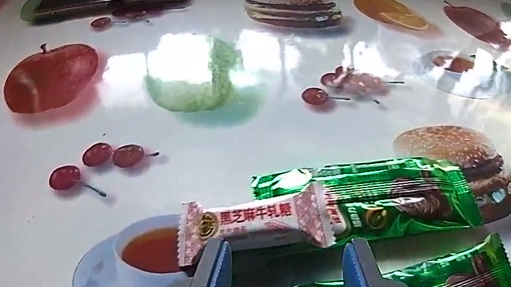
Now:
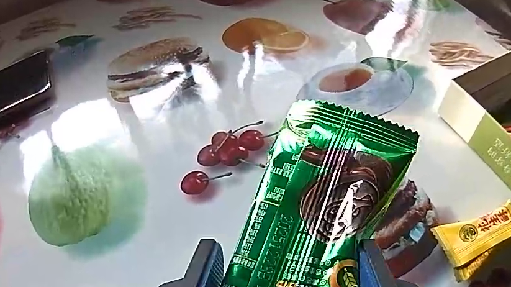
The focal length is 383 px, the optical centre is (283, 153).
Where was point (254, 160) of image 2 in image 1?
[370, 95]
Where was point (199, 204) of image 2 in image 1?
[316, 113]
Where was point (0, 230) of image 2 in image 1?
[109, 87]
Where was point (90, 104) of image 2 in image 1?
[226, 14]
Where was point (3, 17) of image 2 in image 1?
out of view
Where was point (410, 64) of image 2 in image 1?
[510, 71]
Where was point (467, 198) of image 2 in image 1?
out of view
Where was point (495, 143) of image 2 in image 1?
out of view
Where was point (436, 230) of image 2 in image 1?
out of view
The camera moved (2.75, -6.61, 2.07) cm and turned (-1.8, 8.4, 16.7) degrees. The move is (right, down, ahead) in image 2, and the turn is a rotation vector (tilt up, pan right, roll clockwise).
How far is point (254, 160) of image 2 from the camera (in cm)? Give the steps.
In image 1: (370, 95)
Lens distortion: small
Without the rotation = (370, 95) rotated by (1.8, -8.4, -16.7) degrees = (292, 70)
Disparity in y = 70 - 160 = -90 px
Pixels from centre = 70 - 153 = -83 px
Depth = (focal length · move down - pixels from centre · move ahead) / disparity = (383 · (-6.61) - (-83) · 2.07) / (-90) = (-2531.63 - (-171.81)) / (-90) = -2359.82 / (-90) = 26.2 cm
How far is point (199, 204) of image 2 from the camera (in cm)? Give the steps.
In image 1: (316, 113)
Lens distortion: small
Without the rotation = (316, 113) rotated by (1.8, -8.4, -16.7) degrees = (246, 101)
Disparity in y = 101 - 204 = -103 px
Pixels from centre = 101 - 153 = -52 px
Depth = (focal length · move down - pixels from centre · move ahead) / disparity = (383 · (-6.61) - (-52) · 2.07) / (-103) = (-2531.63 - (-107.64)) / (-103) = -2423.99 / (-103) = 23.5 cm
